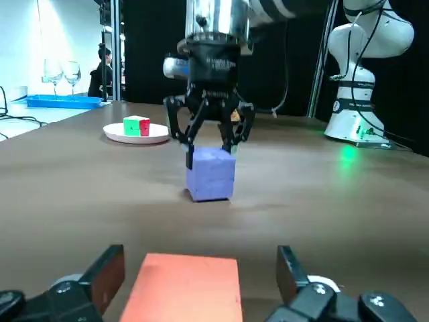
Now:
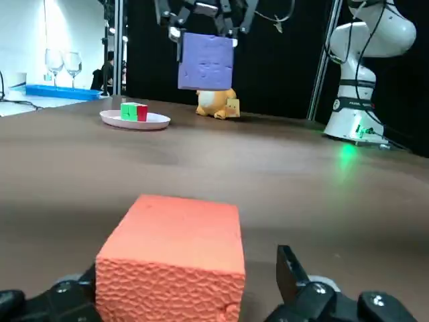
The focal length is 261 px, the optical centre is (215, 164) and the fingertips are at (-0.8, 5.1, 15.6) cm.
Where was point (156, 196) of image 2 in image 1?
[164, 255]
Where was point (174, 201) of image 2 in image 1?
[180, 260]
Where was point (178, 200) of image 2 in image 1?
[183, 257]
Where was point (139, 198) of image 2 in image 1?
[148, 258]
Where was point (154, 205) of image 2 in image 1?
[162, 267]
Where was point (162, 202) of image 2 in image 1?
[169, 262]
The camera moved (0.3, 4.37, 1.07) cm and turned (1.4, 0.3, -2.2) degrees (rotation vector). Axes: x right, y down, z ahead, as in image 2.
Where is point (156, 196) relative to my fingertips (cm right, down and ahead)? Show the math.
Same point in image 1: (164, 255)
Lens distortion: small
Without the rotation = (164, 255) rotated by (-1.4, -0.3, 2.2) degrees = (159, 260)
Parallax in y = 260 − 196 = 64 px
Pixels from centre = 260 − 164 = 96 px
Depth = (focal length × move down − pixels from centre × move ahead) ÷ parallax = (261 × 4.37 − 96 × 1.07) ÷ 64 = (1140.57 − 102.72) ÷ 64 = 1037.85 ÷ 64 = 16.2 cm
Right of the camera = (x − centre x) × depth ÷ focal length = (156 − 215) × 16.2 ÷ 261 = -3.7 cm
Down from the camera = (y − centre y) × depth ÷ focal length = (196 − 164) × 16.2 ÷ 261 = 2.0 cm
Offset = (right, down, depth) − fingertips = (-3.7, 2.0, 16.2) − (-0.8, 5.1, 15.6) = (-2.9, -3.1, 0.6) cm
Between the fingers? no
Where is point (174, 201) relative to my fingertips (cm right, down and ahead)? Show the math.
Same point in image 1: (180, 260)
Lens distortion: small
Without the rotation = (180, 260) rotated by (-1.4, -0.3, 2.2) degrees = (174, 266)
Parallax in y = 266 − 201 = 65 px
Pixels from centre = 266 − 164 = 102 px
Depth = (focal length × move down − pixels from centre × move ahead) ÷ parallax = (261 × 4.37 − 102 × 1.07) ÷ 65 = (1140.57 − 109.14) ÷ 65 = 1031.43 ÷ 65 = 15.9 cm
Right of the camera = (x − centre x) × depth ÷ focal length = (174 − 215) × 15.9 ÷ 261 = -2.5 cm
Down from the camera = (y − centre y) × depth ÷ focal length = (201 − 164) × 15.9 ÷ 261 = 2.3 cm
Offset = (right, down, depth) − fingertips = (-2.5, 2.3, 15.9) − (-0.8, 5.1, 15.6) = (-1.7, -2.8, 0.3) cm
Between the fingers? no
